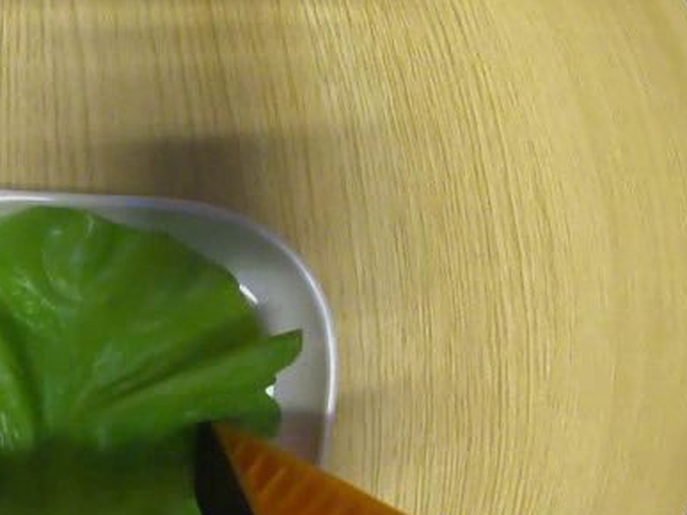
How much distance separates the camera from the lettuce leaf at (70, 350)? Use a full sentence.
The lettuce leaf at (70, 350) is at a depth of 5.1 inches.
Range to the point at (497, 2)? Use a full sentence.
The estimated depth of the point at (497, 2) from the camera is 9.1 inches.
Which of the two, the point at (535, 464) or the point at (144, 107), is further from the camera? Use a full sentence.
Of the point at (535, 464) and the point at (144, 107), the one farther from the camera is the point at (535, 464).
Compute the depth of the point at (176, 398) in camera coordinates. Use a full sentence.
The point at (176, 398) appears at a camera distance of 5.5 inches.
